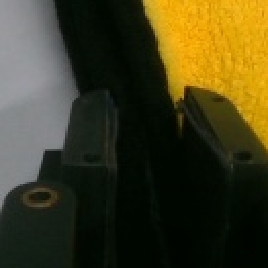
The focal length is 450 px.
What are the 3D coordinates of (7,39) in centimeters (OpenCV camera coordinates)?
(-3.5, -2.6, 11.8)

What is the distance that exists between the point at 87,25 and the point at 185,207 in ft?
0.148

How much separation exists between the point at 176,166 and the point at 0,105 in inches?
1.93

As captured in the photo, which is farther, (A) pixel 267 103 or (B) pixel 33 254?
(A) pixel 267 103

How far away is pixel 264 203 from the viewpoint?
0.072 metres

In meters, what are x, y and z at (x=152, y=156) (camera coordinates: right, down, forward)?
(0.004, 0.004, 0.092)

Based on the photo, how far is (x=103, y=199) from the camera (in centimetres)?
7.2

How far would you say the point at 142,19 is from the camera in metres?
0.100

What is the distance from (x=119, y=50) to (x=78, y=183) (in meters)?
0.038

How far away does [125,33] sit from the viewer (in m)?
0.096

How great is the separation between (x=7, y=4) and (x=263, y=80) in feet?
0.246

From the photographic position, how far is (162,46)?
4.14 inches

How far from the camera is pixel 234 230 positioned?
74 mm

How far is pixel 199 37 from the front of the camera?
124 millimetres

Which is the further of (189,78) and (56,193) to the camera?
(189,78)

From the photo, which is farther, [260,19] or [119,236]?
[260,19]

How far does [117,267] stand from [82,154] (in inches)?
1.03

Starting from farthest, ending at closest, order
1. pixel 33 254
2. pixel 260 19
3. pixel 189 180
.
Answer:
pixel 260 19
pixel 189 180
pixel 33 254

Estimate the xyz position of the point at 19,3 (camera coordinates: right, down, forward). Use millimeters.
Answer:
(-33, -38, 123)

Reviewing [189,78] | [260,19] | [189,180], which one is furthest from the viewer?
[260,19]

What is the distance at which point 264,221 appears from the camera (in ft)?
0.233

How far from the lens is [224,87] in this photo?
116 mm
